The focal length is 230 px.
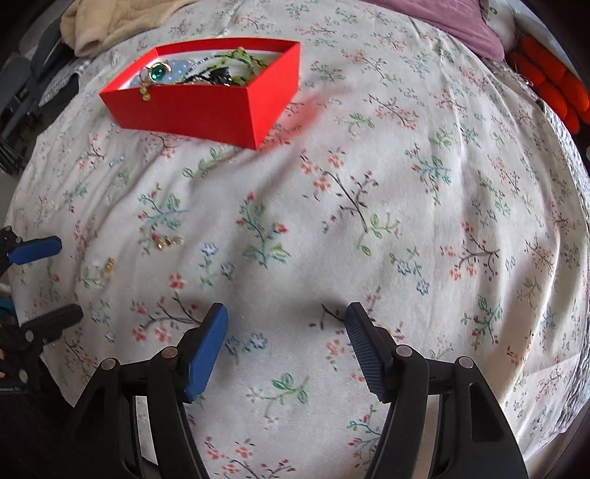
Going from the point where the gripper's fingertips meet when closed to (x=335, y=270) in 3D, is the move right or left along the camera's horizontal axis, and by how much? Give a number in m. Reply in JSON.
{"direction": "right", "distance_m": 0.026}

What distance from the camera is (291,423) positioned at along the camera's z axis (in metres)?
0.102

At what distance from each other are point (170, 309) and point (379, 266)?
13.2 centimetres

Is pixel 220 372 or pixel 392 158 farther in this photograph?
pixel 392 158

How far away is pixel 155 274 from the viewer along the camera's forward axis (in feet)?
0.430

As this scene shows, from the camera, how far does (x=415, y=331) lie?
0.385ft

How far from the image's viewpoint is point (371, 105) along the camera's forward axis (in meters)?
0.173

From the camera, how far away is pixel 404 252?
132 millimetres

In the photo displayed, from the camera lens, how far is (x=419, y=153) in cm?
15.6

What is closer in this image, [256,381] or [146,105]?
[256,381]

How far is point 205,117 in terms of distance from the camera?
0.452 feet

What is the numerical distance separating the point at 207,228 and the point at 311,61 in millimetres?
229

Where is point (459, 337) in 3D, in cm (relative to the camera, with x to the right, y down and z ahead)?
(11.6, 6.0, 11.3)

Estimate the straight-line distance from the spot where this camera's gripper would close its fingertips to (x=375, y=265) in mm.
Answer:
58

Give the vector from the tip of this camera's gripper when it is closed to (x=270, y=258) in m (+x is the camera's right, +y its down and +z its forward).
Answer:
(-0.012, -0.031, 0.004)

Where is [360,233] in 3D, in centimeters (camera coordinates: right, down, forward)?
(4.4, -1.0, 13.7)

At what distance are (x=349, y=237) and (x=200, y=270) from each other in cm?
9.4

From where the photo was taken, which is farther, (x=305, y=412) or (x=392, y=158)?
(x=392, y=158)

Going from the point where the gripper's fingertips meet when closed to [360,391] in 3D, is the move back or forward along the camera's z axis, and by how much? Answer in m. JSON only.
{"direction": "back", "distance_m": 0.022}

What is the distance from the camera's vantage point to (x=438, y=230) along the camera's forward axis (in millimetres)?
137

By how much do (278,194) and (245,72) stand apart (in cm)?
11.4

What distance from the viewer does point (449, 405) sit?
0.161 feet

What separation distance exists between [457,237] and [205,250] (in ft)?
0.587

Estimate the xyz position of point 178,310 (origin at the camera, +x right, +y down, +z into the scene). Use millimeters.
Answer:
(-68, 37, 124)

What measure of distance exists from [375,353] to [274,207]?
10.4 cm
